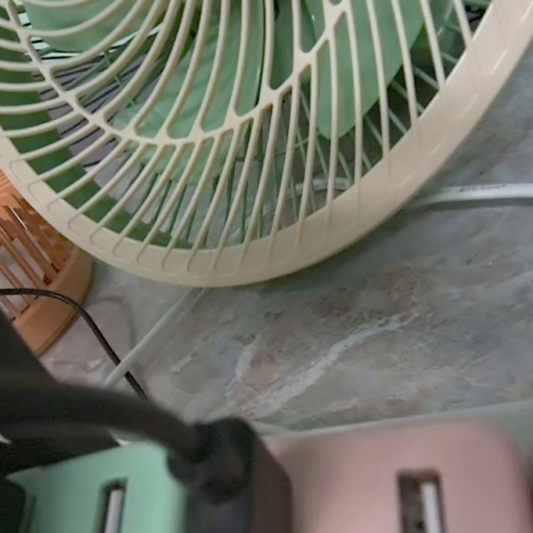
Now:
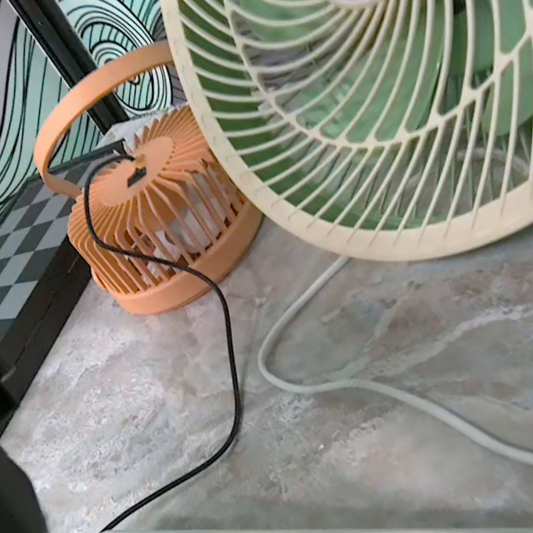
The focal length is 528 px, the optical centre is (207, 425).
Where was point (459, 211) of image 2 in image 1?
[312, 206]
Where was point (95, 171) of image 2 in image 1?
out of view
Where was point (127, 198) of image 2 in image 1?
out of view
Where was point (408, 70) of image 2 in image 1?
[227, 40]
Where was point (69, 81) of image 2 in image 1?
out of view
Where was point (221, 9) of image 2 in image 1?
out of view
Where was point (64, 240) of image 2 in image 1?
out of view
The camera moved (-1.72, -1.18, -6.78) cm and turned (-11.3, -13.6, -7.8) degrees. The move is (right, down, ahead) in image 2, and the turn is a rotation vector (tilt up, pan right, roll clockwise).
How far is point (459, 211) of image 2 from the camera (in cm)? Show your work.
Same point in image 1: (312, 206)
Lens distortion: small, but non-square pixels can throw off triangulation
Depth ≈ 21.6 cm
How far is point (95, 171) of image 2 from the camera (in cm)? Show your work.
Same point in image 1: out of view, so can't triangulate
Depth ≈ 37.0 cm
